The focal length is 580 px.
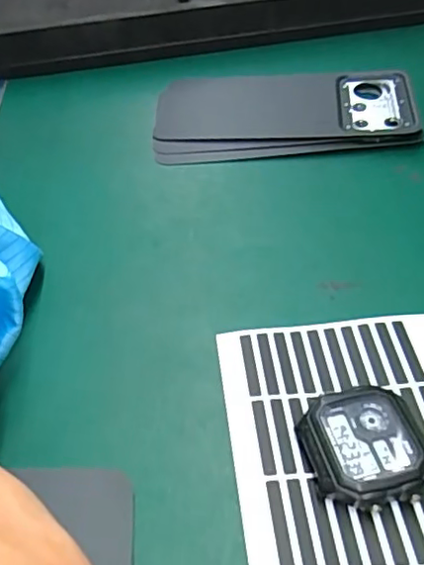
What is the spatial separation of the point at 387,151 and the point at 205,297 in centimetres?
14.9

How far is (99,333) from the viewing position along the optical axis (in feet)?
0.87

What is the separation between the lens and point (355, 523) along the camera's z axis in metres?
0.21

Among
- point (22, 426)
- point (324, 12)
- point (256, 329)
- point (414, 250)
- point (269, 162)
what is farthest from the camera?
point (324, 12)

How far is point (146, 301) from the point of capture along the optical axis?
27.6 cm

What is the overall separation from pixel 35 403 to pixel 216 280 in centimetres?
10.1

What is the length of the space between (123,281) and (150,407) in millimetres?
69

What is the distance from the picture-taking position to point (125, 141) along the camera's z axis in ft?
1.20

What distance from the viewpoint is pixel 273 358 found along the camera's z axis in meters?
0.26

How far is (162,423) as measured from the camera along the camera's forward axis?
0.24 metres

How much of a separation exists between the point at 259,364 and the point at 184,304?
0.151 feet

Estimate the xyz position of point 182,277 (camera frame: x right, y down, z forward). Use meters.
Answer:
(-0.015, -0.003, 0.285)

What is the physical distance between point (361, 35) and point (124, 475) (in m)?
0.37

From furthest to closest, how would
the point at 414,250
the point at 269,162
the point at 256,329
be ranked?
the point at 269,162
the point at 414,250
the point at 256,329

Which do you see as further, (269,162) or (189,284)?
(269,162)

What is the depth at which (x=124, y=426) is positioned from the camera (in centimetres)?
23.6

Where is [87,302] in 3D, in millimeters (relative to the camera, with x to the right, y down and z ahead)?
(-60, 9, 276)

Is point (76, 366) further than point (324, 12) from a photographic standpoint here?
No

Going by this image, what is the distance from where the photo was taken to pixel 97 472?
22.2cm

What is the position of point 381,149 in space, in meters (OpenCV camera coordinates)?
(0.099, -0.078, 0.342)

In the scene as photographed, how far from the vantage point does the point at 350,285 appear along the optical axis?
0.28 meters

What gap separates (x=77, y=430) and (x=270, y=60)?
307 millimetres
